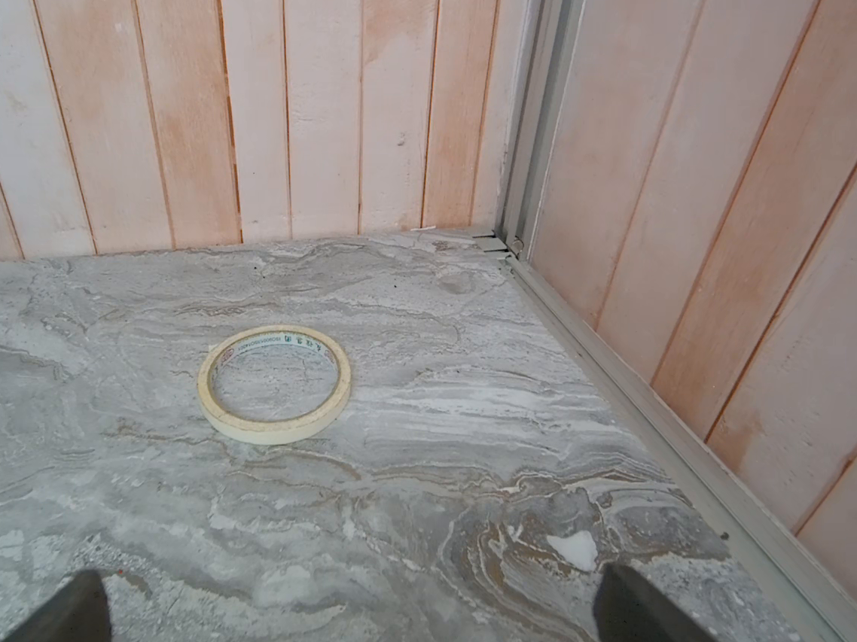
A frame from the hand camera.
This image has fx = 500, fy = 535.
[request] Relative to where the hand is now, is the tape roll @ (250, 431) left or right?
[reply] Left.
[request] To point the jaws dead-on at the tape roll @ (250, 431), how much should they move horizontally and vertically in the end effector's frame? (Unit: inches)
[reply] Left: 2.5 inches, down: 3.6 inches.
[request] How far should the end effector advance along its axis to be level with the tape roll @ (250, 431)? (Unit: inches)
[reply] 6.3 inches.
